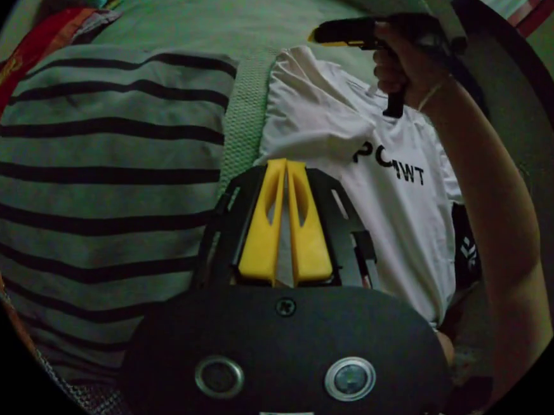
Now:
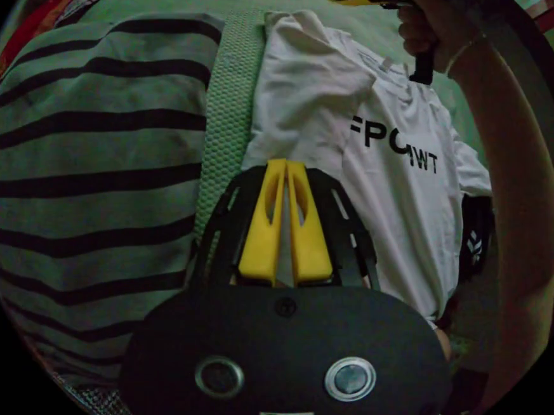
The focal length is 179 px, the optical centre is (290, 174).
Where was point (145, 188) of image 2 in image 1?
[180, 184]
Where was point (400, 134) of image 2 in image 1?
[386, 151]
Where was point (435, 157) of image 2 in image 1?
[421, 170]
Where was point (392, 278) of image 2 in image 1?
[389, 283]
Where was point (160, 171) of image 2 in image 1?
[192, 172]
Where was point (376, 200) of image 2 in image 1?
[367, 209]
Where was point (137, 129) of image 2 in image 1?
[176, 138]
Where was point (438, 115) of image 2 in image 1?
[423, 133]
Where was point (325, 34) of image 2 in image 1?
[317, 68]
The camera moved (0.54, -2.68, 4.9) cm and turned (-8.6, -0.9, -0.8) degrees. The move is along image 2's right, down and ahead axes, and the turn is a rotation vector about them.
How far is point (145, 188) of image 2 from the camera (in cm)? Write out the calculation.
Same point in image 1: (180, 184)
Lens distortion: too large to triangulate
Depth by eye ≈ 11.5 cm
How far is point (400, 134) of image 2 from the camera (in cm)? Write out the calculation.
Same point in image 1: (386, 151)
Lens distortion: too large to triangulate
Depth by eye ≈ 37.6 cm
